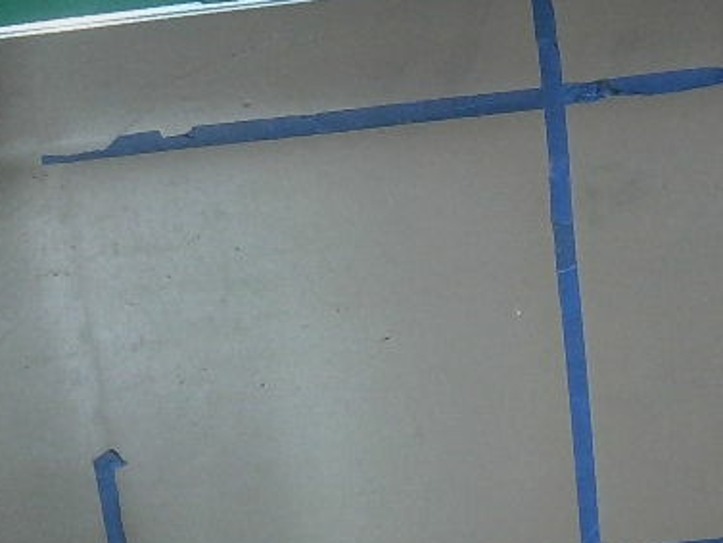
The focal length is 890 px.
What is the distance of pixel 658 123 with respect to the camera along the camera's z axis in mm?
418

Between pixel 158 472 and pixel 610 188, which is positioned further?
pixel 158 472

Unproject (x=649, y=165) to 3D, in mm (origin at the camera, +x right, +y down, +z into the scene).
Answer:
(141, -52, 423)

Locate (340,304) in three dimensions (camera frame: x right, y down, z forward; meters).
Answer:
(-0.010, 0.016, 0.452)

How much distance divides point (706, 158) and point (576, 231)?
0.238 feet

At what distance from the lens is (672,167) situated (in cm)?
42.1

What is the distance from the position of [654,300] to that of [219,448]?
237 mm

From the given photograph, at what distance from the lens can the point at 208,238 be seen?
1.488 ft

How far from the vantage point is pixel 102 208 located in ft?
1.50

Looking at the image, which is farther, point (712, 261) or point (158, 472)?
point (158, 472)

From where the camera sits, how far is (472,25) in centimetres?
42.0

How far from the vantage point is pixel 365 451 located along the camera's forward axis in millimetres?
466

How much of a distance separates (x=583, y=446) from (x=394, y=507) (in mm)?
105

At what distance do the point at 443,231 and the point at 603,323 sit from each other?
0.09 metres

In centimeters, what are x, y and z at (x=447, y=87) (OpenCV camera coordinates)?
(4.2, -8.9, 42.7)

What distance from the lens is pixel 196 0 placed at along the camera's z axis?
0.36m

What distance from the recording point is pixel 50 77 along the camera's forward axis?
448mm

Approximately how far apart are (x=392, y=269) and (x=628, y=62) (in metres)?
0.15

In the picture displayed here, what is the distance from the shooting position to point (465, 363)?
45.1 centimetres

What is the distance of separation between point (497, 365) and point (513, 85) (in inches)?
5.54
